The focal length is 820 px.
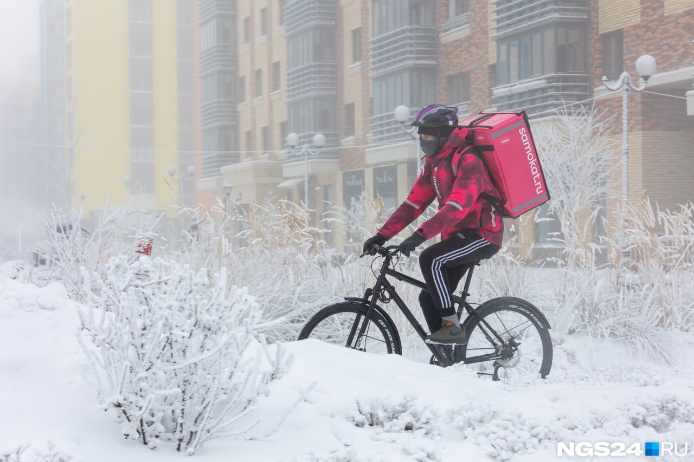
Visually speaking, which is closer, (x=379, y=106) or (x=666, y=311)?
(x=666, y=311)

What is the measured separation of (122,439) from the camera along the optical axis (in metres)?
3.38

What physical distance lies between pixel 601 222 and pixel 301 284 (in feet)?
57.1

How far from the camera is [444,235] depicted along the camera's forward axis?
5141 millimetres

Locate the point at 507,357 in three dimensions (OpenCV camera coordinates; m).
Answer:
(1.07, 0.84, 5.42)

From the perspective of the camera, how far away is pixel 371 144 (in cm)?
3238

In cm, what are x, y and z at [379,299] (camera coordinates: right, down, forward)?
(21, 43, 515)

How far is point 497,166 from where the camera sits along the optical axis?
16.6 ft

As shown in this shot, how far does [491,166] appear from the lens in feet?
16.7

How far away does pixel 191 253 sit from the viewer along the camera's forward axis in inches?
278

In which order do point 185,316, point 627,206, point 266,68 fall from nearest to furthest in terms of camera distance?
1. point 185,316
2. point 627,206
3. point 266,68

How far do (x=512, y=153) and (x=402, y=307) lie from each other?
1198mm

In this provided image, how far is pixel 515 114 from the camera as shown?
17.3 ft

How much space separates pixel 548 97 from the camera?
23.1 meters

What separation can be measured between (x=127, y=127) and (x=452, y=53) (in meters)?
39.0

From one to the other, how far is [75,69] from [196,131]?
1060 cm

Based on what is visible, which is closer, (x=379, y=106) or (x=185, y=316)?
(x=185, y=316)

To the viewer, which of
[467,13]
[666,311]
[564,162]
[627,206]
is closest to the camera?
[666,311]

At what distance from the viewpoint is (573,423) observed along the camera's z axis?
4062 mm

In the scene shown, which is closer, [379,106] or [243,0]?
[379,106]

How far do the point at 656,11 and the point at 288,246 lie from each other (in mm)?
17193

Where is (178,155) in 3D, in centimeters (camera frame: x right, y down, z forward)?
(-1301, -585, 6294)

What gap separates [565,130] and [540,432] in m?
19.3
